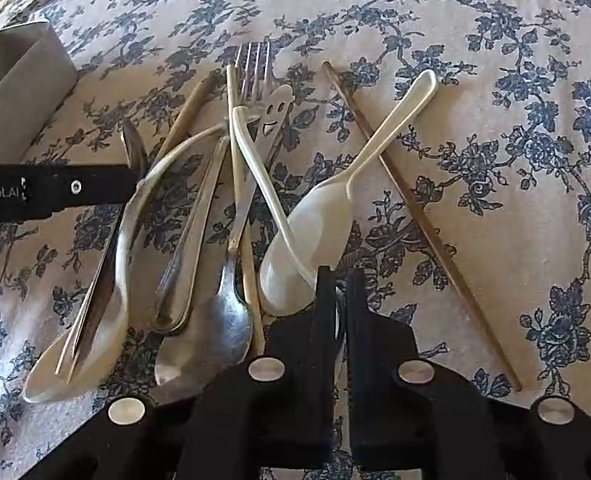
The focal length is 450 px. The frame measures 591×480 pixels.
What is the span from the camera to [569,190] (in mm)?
180

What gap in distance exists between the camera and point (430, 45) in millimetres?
253

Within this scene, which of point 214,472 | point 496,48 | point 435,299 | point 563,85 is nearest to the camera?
point 214,472

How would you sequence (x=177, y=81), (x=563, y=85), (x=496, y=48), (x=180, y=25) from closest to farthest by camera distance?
(x=563, y=85), (x=496, y=48), (x=177, y=81), (x=180, y=25)

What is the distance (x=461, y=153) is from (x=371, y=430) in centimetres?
16.6

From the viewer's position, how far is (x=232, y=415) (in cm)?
7.4

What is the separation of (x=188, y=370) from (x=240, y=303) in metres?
0.04

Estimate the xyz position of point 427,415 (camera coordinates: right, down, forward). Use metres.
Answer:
(0.022, 0.032, 0.073)

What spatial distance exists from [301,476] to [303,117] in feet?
0.59

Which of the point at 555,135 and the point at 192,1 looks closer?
the point at 555,135

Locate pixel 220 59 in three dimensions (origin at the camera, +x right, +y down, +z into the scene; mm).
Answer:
(-54, -122, 286)

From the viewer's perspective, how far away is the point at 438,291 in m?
0.17

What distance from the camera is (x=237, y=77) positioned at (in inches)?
10.53

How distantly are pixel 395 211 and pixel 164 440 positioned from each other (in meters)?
0.15

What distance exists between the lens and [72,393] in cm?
17.7

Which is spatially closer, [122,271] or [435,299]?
[435,299]

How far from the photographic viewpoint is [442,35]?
256 mm

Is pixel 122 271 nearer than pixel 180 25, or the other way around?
pixel 122 271

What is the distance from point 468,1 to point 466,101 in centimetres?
11.3

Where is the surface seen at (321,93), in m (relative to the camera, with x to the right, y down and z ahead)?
(0.015, -0.085, 0.248)

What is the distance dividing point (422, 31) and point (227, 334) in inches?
8.77

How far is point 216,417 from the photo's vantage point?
0.240 ft

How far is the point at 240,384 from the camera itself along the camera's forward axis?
8.2cm
